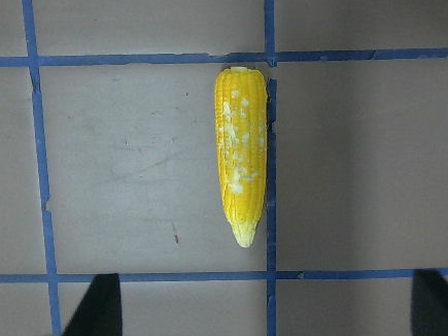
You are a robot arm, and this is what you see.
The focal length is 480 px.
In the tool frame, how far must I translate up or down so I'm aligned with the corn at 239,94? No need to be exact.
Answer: In the tool frame, the vertical correction needed to align with the corn at 239,94 is 4 cm up.
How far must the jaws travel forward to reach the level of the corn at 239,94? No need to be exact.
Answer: For the fingertips to be even with the corn at 239,94, the arm must advance 28 cm.
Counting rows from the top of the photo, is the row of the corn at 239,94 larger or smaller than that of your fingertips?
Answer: The row number is smaller for the corn at 239,94.
